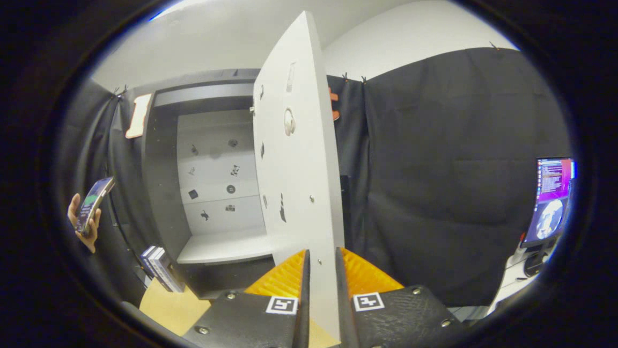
depth to the surface at (x=248, y=168) (inches) = 28
the bare white shelf at (x=223, y=248) z distance from camera (inches) = 19
the surface at (x=254, y=234) depth (inches) = 25
the surface at (x=361, y=96) depth estimate (inches) = 50
straight-line distance the bare white shelf at (x=223, y=248) to the surface at (x=343, y=153) (inches) = 41
